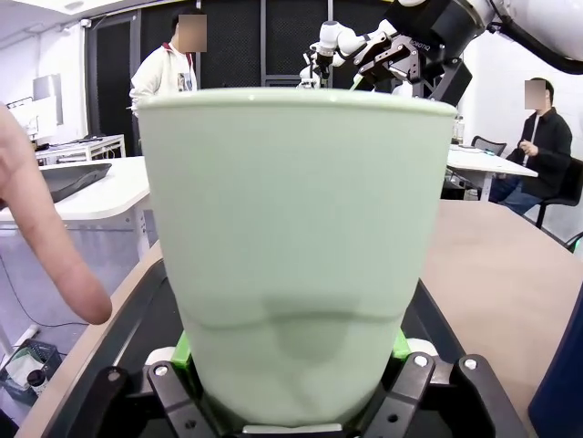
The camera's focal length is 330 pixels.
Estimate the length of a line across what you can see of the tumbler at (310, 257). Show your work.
True size ≈ 6.6 cm
Edge pixels: (162, 253), (423, 261)
Size in the image = √((423 − 162)² + (261 − 253)²) = 261 px
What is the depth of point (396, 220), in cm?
6.9
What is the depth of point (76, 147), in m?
2.967
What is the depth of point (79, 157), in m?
2.923
